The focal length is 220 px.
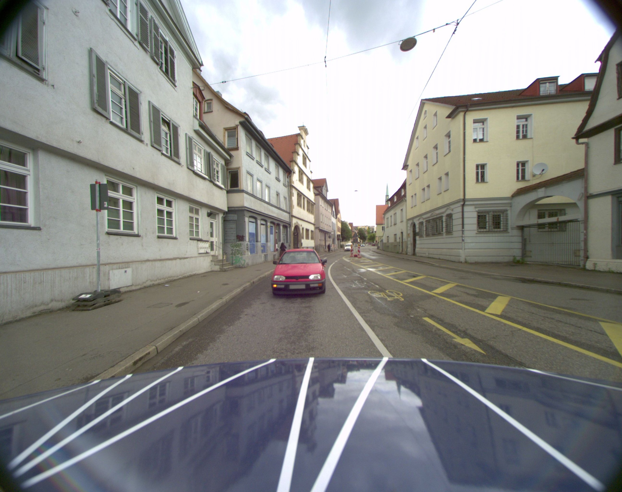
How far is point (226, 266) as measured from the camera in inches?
504

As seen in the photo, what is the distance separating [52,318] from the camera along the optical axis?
4.73 metres

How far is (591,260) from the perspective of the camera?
1043 centimetres

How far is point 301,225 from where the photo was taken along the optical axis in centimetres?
2735

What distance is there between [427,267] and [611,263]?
298 inches

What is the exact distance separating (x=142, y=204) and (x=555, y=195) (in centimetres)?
1997

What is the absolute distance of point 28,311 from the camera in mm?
4370

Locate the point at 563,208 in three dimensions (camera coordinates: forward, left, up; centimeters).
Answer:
(1475, -1700, 271)

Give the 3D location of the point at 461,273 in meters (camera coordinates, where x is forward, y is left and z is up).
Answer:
(11.98, -8.19, -1.40)

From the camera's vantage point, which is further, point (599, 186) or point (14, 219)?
point (599, 186)

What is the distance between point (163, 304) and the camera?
5.97 m

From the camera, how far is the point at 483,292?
23.7 ft

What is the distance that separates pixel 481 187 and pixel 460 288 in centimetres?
1125

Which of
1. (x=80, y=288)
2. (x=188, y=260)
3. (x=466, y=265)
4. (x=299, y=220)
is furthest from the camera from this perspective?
(x=299, y=220)

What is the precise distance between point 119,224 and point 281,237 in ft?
48.9

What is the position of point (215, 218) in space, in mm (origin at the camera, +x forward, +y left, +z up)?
(13069, 5788, 1762)

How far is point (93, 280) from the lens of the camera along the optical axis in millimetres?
5627

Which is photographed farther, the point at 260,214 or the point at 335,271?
the point at 260,214

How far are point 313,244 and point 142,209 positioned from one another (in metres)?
26.7

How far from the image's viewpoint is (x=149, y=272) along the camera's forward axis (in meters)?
7.52

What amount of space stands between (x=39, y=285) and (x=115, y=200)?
9.81 feet

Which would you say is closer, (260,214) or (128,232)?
(128,232)

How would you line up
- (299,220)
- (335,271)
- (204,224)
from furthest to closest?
1. (299,220)
2. (335,271)
3. (204,224)
